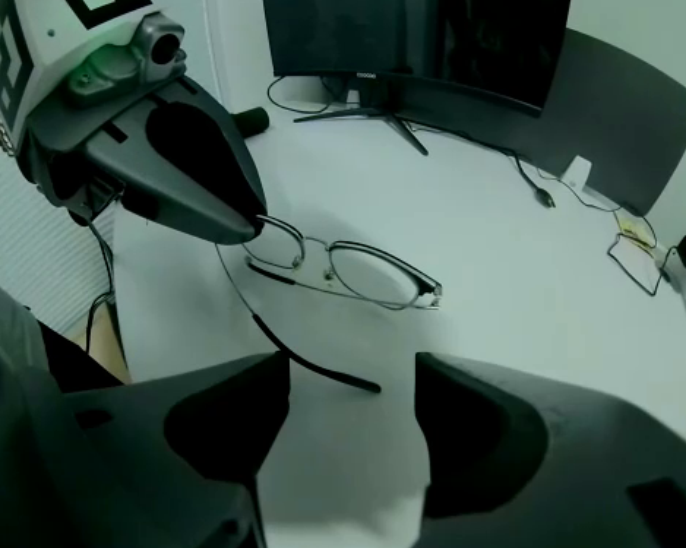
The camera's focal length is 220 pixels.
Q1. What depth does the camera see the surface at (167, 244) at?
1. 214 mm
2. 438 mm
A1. 1.

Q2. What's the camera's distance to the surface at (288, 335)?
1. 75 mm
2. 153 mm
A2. 2.

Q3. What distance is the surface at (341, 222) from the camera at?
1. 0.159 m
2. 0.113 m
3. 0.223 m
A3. 3.

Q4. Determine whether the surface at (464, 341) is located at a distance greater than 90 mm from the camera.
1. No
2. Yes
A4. 2.

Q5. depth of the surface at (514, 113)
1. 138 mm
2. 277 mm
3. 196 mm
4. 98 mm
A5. 2.

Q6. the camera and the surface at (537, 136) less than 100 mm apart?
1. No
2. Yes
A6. 1.

